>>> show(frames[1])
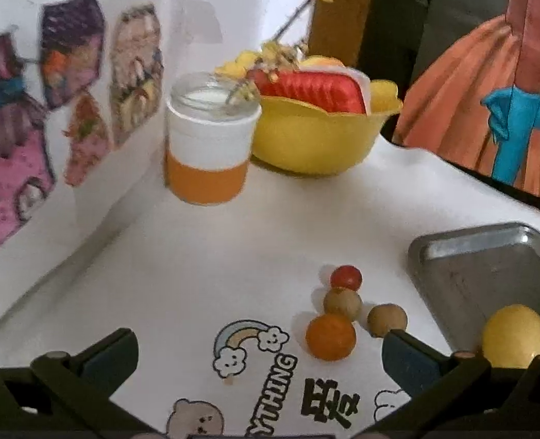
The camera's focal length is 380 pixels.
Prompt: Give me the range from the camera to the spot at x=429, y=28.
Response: 617 mm

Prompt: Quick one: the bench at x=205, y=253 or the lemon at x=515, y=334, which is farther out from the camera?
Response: the bench

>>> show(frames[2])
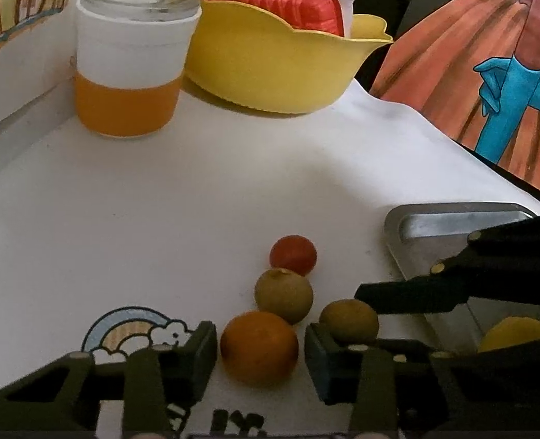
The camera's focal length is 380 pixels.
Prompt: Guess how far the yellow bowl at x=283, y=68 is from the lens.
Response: 267 mm

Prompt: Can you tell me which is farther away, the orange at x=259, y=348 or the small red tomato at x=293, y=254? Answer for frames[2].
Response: the small red tomato

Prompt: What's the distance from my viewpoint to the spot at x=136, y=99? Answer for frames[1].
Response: 269 mm

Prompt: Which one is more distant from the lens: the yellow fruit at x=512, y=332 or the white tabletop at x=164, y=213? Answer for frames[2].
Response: the white tabletop

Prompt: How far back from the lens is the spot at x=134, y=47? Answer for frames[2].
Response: 198 mm

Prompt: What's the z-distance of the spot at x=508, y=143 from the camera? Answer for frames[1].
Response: 690 mm

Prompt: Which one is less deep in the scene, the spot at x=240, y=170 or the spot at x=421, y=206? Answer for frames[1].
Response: the spot at x=240, y=170

